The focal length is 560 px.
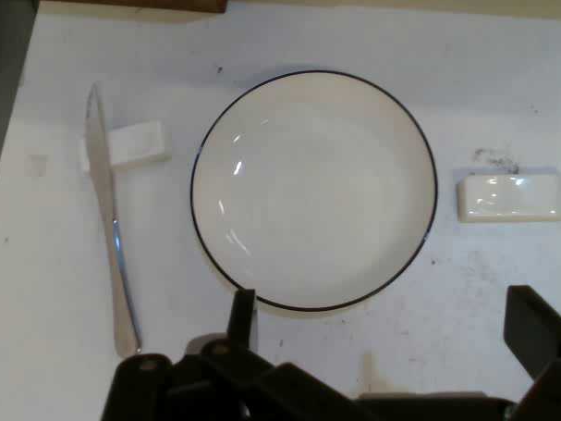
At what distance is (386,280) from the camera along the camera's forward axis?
405mm

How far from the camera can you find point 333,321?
42.0cm

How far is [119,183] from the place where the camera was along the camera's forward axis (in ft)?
1.548

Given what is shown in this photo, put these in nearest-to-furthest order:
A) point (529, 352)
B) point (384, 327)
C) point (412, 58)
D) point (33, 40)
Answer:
1. point (529, 352)
2. point (384, 327)
3. point (412, 58)
4. point (33, 40)

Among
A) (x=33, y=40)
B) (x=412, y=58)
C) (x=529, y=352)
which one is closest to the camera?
(x=529, y=352)

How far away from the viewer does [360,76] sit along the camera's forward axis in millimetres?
456

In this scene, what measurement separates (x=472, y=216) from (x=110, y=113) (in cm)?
31.1

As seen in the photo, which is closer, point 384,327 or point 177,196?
point 384,327

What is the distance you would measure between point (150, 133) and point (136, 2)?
0.129 metres

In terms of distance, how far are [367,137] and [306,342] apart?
0.544 ft

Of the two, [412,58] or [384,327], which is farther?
[412,58]

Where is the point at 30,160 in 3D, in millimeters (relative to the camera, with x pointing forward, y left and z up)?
(491, 219, 44)

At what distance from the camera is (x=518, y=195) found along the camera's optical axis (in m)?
0.408

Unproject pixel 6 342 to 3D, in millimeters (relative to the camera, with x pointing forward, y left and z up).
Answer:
(462, 224, -108)

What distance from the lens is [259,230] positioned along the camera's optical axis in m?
0.438

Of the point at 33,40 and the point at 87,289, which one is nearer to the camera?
the point at 87,289

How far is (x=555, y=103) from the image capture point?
425 mm

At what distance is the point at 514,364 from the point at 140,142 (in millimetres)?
327

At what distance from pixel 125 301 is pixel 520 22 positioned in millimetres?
381

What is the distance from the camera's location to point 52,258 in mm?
469

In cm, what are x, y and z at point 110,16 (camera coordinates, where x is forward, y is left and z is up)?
(50.8, 15.4, 17.6)

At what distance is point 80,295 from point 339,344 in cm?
21.3

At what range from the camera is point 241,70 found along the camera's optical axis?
1.555 feet
